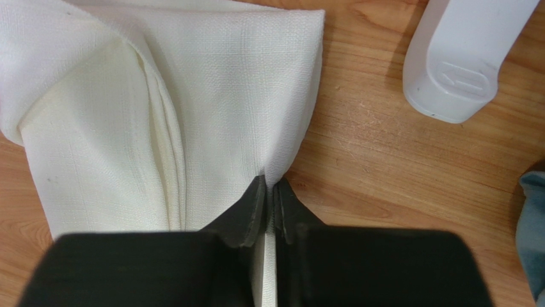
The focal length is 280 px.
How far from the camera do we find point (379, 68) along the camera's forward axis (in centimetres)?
12.7

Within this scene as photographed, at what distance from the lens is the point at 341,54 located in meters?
0.127

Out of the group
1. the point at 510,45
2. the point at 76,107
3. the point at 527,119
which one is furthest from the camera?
the point at 76,107

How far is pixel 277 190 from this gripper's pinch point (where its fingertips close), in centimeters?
2.7

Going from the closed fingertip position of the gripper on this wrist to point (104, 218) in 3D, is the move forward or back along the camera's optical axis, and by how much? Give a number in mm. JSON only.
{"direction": "forward", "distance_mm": 20}

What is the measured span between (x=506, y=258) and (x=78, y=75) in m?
0.250

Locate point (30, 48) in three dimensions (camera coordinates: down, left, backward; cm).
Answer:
(-5.2, 12.2, -13.9)

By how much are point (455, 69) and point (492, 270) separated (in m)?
0.124

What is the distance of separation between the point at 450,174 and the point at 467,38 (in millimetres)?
69

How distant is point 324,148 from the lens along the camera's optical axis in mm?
143

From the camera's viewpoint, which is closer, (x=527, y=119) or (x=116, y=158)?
(x=527, y=119)

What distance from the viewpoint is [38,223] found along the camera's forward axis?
0.187 metres

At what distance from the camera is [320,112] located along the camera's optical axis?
0.137 m

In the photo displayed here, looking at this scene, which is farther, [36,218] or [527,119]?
[36,218]

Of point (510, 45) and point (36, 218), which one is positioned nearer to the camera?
point (510, 45)

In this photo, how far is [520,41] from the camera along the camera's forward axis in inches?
4.56

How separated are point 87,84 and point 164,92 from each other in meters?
0.043

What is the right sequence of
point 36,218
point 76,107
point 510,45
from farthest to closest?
point 36,218, point 76,107, point 510,45

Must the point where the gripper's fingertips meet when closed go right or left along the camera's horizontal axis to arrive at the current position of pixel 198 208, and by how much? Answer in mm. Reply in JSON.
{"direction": "left", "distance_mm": 41}

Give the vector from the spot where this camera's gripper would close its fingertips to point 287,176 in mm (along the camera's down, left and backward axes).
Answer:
(-4, -11, -2)

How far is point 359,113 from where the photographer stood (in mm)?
135

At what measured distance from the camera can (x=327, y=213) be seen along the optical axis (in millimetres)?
156

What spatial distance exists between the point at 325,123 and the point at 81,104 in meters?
0.130

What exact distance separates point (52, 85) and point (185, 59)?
0.075 meters

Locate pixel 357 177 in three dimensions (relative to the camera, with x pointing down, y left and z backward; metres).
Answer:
(0.014, -0.047, -0.146)

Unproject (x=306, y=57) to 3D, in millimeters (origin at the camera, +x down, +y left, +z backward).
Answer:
(-42, -16, -123)

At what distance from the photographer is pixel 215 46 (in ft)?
0.419
